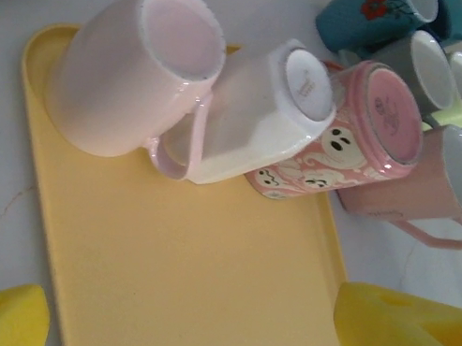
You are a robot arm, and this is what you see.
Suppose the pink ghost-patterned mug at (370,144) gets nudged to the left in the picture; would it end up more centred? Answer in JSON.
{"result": "yes"}
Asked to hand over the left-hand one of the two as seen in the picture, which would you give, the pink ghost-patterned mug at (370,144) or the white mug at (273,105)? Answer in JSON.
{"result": "the white mug"}
